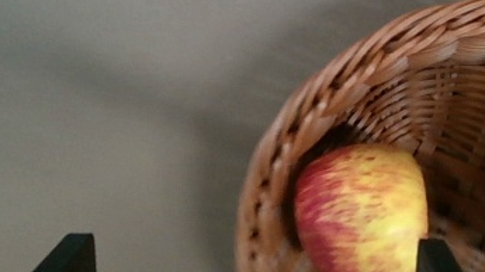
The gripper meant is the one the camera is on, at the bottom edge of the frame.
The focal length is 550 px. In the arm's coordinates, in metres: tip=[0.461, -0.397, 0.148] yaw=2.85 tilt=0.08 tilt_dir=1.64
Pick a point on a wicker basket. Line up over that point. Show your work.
Wicker basket: at (429, 86)
Going straight down, the gripper lands at: (263, 169)
Error right in the picture ≈ 0.090 m
Error up in the picture ≈ 0.028 m
Picture right, in the arm's axes = (cos(yaw), sin(yaw)) = (cos(2.85), sin(2.85)) = (-0.958, 0.287)
Picture up, in the arm's axes = (-sin(yaw), cos(yaw)) = (-0.287, -0.958)
Move = error right × picture right + error up × picture up = 0.090 × (-0.958, 0.287) + 0.028 × (-0.287, -0.958) = (-0.094, -0.001) m
Goal = tip + move = (0.461, -0.397) + (-0.094, -0.001) = (0.367, -0.398) m
Distance to move = √((-0.094)² + (-0.001)²) = 0.094 m
Lined up already (within 0.02 m)? 0.094 ≥ 0.02, so no
